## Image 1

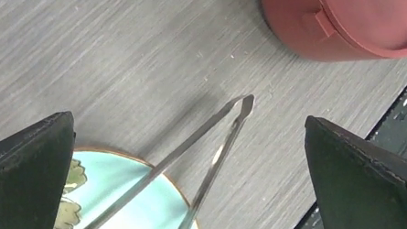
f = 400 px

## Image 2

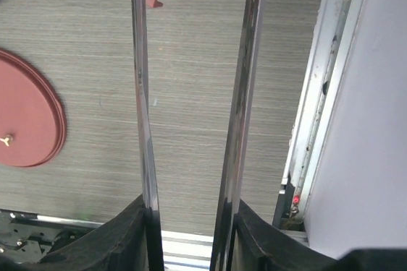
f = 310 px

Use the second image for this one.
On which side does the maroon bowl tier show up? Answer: left
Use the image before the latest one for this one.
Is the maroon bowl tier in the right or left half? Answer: right
